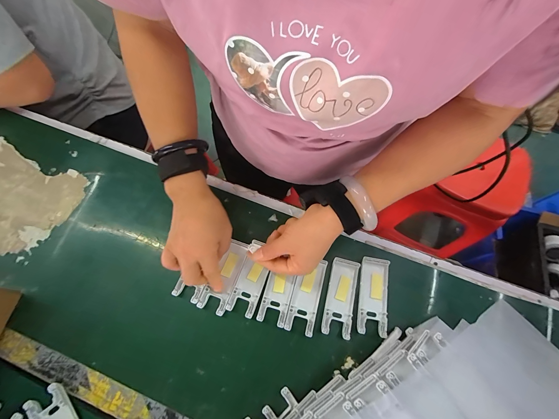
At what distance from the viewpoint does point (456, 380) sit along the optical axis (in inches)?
10.44

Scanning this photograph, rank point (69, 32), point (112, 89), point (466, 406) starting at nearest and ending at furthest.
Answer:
point (466, 406) < point (69, 32) < point (112, 89)

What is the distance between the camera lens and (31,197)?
1.423 feet

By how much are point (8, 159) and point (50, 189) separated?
116mm

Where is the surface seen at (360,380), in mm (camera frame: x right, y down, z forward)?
(90, 192, 290)

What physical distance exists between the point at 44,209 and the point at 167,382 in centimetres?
34.1

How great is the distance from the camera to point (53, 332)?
1.162 ft

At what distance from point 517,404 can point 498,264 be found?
79.0cm

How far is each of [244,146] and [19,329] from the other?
1.331ft

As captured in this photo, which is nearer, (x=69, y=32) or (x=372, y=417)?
(x=372, y=417)

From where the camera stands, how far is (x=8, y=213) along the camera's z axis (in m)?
0.420

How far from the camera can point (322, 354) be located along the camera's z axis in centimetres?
35.1

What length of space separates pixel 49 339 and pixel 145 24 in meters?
0.415

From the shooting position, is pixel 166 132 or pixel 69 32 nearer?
pixel 166 132

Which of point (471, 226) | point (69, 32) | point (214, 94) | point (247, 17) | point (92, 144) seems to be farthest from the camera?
point (471, 226)

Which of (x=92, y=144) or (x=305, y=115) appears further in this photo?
(x=92, y=144)

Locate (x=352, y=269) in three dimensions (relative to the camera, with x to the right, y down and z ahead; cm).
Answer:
(11.0, 9.0, 38.9)

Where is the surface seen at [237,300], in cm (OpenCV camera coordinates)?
(-6.0, 13.1, 37.1)

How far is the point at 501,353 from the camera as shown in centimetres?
28.5

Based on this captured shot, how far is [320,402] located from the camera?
29.2 cm

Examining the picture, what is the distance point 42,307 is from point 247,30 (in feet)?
1.480

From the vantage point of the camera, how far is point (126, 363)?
13.55 inches

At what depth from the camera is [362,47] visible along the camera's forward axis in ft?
0.573
